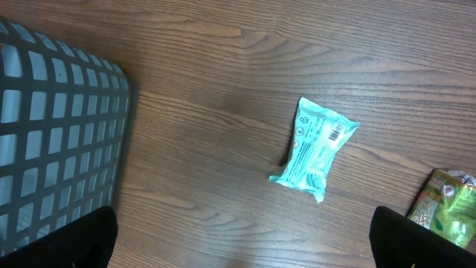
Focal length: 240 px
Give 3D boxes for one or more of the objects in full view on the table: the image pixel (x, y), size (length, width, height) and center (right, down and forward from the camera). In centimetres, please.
1. light blue plastic packet: [320, 132], [12.1, 8.2, 3.5], [10.4, 2.2, 33.9] cm

